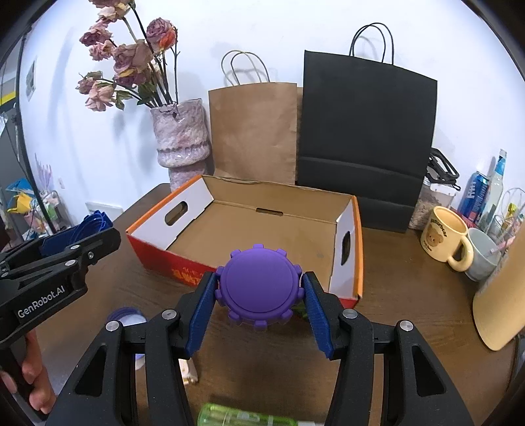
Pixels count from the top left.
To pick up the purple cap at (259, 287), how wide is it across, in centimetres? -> 5.0
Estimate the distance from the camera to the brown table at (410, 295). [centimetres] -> 22.9
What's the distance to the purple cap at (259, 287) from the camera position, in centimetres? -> 10.4
